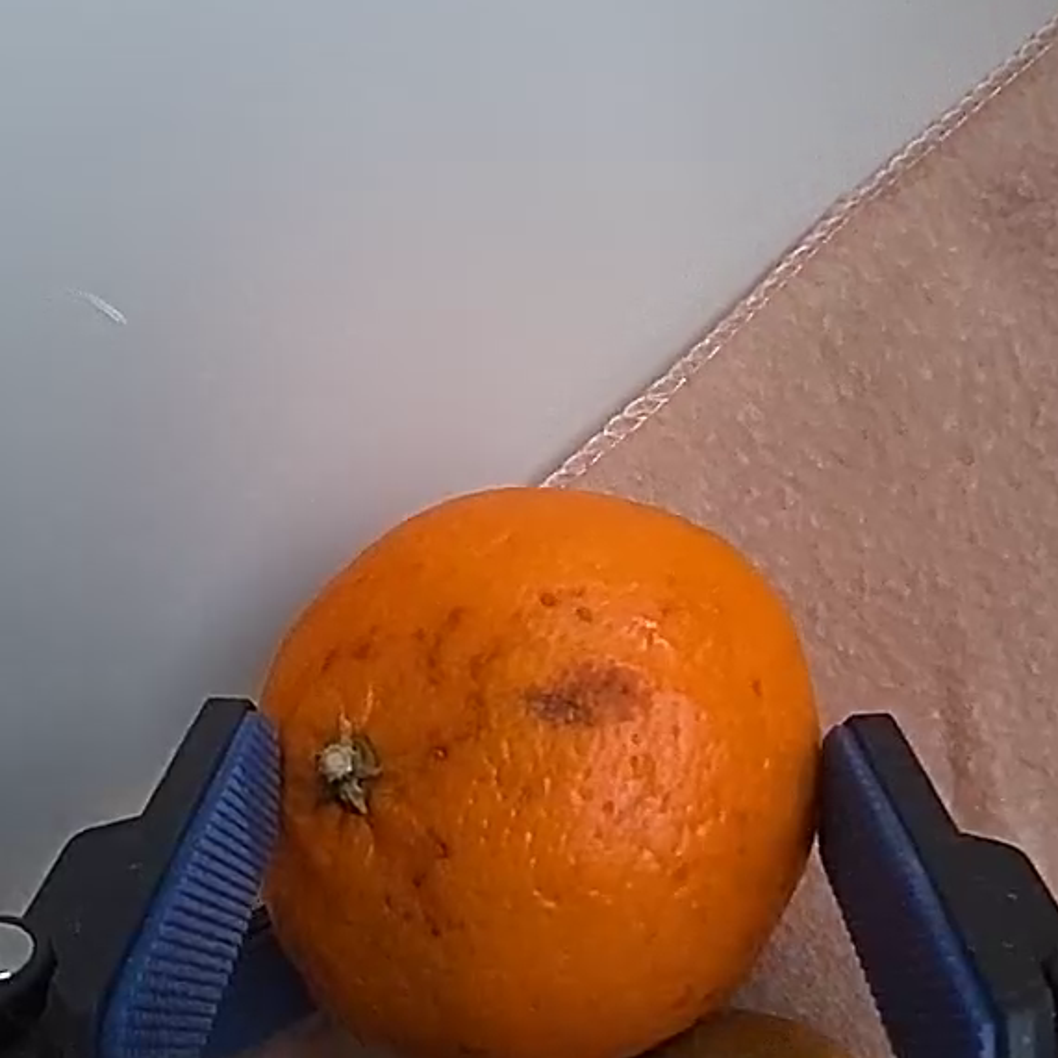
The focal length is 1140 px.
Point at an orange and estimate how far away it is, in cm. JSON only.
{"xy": [541, 714], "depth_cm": 10.5}
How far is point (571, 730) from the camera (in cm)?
10.5
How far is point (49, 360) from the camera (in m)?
0.106
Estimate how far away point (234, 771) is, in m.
0.104
